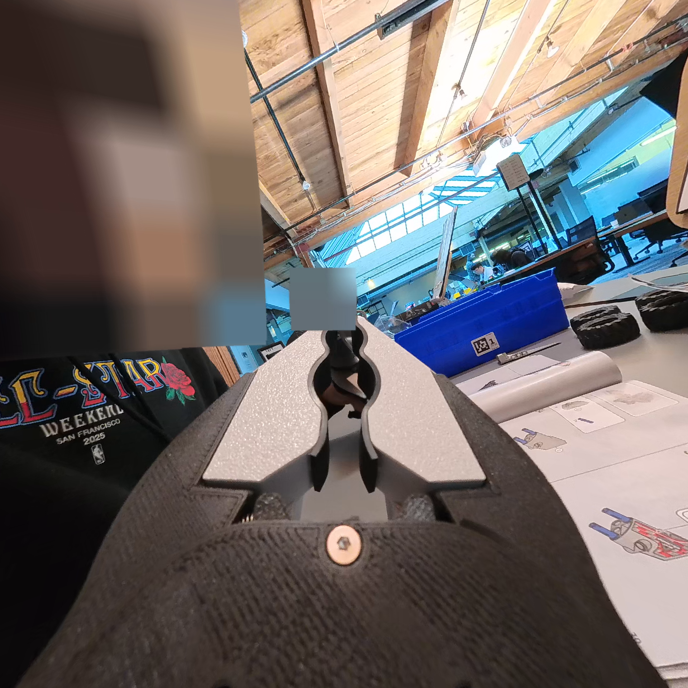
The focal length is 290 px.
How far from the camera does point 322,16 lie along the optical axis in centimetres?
217.4

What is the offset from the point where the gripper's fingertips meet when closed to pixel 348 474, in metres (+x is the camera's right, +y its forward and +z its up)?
(0.005, 0.166, -0.158)

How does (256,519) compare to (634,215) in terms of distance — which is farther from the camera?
(634,215)

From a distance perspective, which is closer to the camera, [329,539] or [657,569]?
[329,539]

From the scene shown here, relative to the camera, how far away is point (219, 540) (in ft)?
0.16

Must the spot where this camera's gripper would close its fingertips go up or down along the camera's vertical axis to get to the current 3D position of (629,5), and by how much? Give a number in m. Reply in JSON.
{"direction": "up", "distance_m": 4.306}

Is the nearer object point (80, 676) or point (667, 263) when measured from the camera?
point (80, 676)

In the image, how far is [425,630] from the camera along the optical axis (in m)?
0.04

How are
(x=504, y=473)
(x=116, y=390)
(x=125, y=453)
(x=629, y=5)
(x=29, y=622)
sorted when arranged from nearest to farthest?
(x=504, y=473), (x=29, y=622), (x=125, y=453), (x=116, y=390), (x=629, y=5)

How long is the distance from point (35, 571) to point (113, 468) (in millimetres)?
74

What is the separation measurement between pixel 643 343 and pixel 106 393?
1.777ft

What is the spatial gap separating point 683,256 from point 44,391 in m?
5.79

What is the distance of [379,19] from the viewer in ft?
7.25

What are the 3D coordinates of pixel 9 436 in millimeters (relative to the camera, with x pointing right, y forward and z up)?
(-230, 199, -64)

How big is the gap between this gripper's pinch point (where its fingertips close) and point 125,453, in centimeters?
24.5

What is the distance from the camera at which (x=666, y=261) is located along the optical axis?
12.905 feet

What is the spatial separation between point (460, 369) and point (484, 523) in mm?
490

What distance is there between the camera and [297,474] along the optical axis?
0.07 meters

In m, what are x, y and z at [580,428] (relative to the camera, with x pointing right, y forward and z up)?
(0.174, 0.213, -0.062)

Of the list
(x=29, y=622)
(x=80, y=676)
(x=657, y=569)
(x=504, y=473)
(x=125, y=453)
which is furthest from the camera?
(x=125, y=453)

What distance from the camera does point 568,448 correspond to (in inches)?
7.81

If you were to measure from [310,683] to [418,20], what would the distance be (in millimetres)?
4306

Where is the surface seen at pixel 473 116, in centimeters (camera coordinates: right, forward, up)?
(213.5, 475.8, 375.4)

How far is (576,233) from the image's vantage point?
11.198ft

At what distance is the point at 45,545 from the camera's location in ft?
0.60

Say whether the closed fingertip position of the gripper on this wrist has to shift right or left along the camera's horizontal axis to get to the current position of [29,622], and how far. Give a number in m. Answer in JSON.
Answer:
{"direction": "left", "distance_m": 0.178}

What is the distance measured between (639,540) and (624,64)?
767.0 cm
